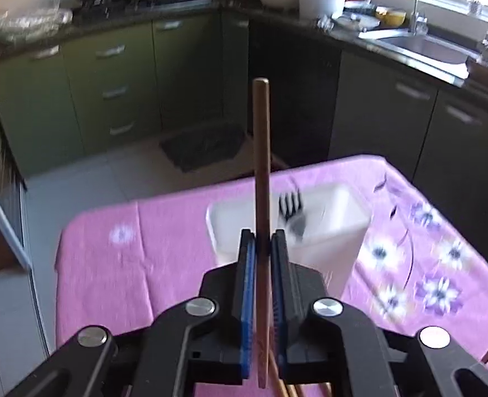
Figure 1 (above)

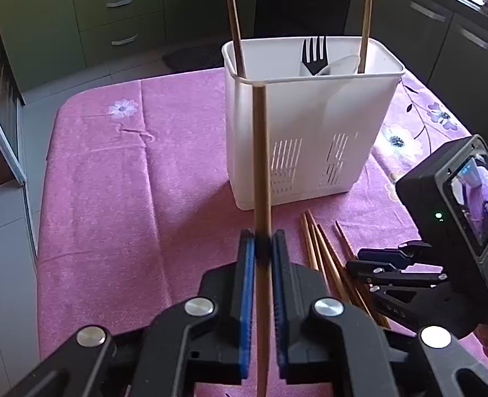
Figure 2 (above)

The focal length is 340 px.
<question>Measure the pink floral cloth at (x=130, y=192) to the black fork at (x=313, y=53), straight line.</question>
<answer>The vector from the pink floral cloth at (x=130, y=192) to the black fork at (x=313, y=53) has a length of 23.4 cm.</answer>
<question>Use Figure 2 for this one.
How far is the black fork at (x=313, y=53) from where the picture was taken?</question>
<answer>Seen from the camera, the black fork at (x=313, y=53) lies at a depth of 27.6 cm.</answer>
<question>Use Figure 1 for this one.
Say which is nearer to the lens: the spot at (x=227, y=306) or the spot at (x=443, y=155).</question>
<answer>Between the spot at (x=227, y=306) and the spot at (x=443, y=155), the one closer to the camera is the spot at (x=227, y=306).</answer>
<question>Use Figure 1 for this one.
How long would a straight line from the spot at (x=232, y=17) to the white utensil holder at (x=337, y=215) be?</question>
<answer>The estimated distance from the white utensil holder at (x=337, y=215) to the spot at (x=232, y=17) is 158.2 cm.</answer>
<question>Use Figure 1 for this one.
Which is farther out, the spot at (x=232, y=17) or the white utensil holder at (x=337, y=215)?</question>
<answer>Comparing the white utensil holder at (x=337, y=215) and the spot at (x=232, y=17), the more distant object is the spot at (x=232, y=17).</answer>
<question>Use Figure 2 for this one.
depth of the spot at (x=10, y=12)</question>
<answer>From the look of it, the spot at (x=10, y=12) is 114.8 cm from the camera.</answer>
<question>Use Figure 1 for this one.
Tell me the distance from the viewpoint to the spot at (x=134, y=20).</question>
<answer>Looking through the camera, the spot at (x=134, y=20) is about 146.0 cm away.</answer>
